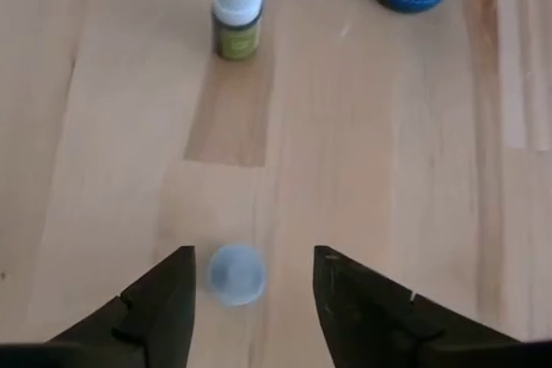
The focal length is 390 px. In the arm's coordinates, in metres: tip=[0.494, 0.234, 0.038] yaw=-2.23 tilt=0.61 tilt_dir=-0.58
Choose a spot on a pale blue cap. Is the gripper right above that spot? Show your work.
Pale blue cap: pixel (234, 275)
Spot straight below the gripper: (257, 267)
Gap right in the picture ≈ -0.008 m
Gap up in the picture ≈ -0.003 m
Picture right, in the arm's axes = (cos(yaw), sin(yaw)) = (cos(-2.23), sin(-2.23)) = (-0.612, -0.790)
Picture up, in the arm's axes = (-sin(yaw), cos(yaw)) = (0.790, -0.612)
Move = gap right × picture right + gap up × picture up = -0.008 × (-0.612, -0.790) + (-0.003) × (0.790, -0.612) = (0.003, 0.008) m
New position = tip + move = (0.494, 0.234) + (0.003, 0.008) = (0.497, 0.242) m
Length of the move = √(0.003² + 0.008²) = 0.009 m
Lined up (within 0.02 m)? 0.009 < 0.02, so yes
